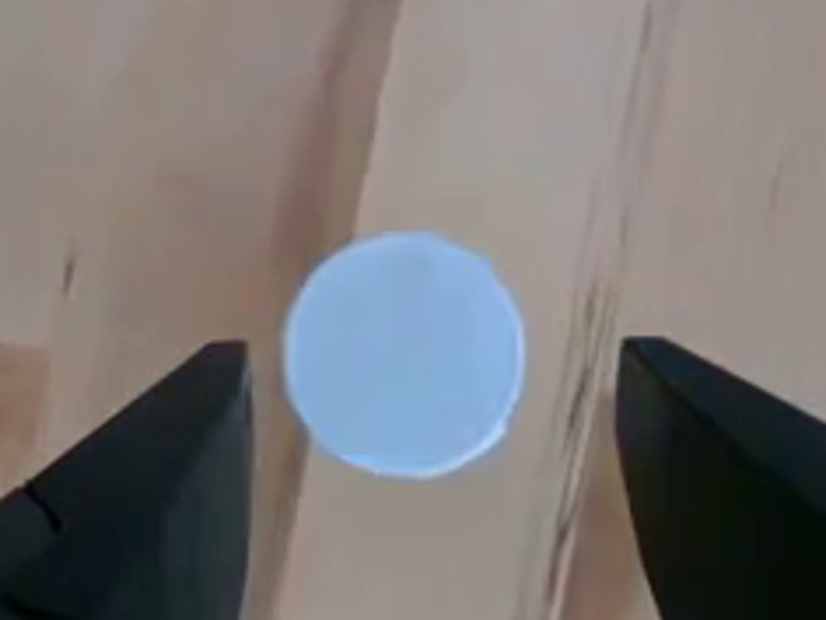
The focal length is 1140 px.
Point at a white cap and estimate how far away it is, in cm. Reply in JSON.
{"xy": [404, 331], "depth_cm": 12.2}
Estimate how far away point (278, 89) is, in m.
0.185
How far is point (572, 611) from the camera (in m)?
0.178
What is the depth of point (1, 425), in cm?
18.3
